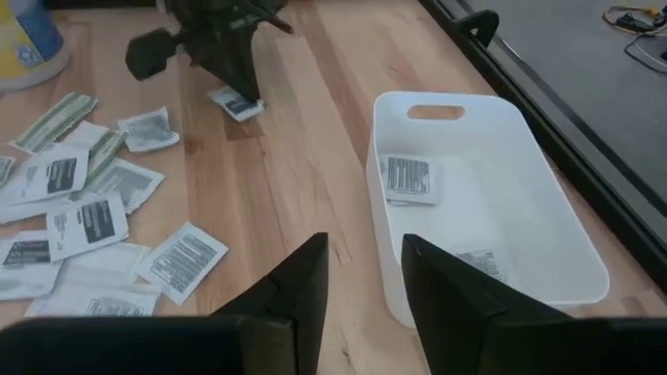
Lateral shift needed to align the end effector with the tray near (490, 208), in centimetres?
right: 14.3cm
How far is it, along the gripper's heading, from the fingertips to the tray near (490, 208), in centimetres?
21.4cm
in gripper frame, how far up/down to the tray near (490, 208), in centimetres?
down: 8.4cm
